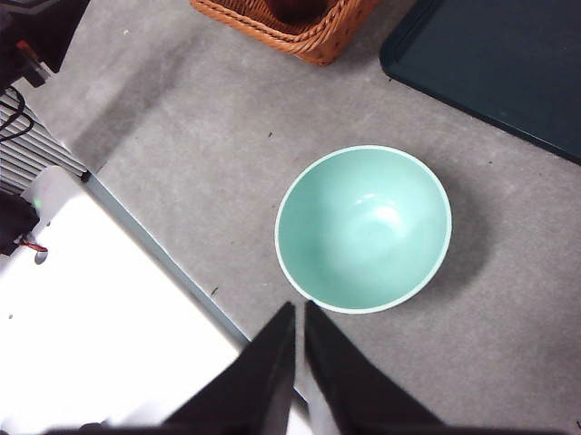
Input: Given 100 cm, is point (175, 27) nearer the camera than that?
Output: Yes.
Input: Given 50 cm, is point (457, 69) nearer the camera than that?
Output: Yes.
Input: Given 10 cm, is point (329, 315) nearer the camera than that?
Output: No.
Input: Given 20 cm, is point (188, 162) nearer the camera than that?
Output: No.
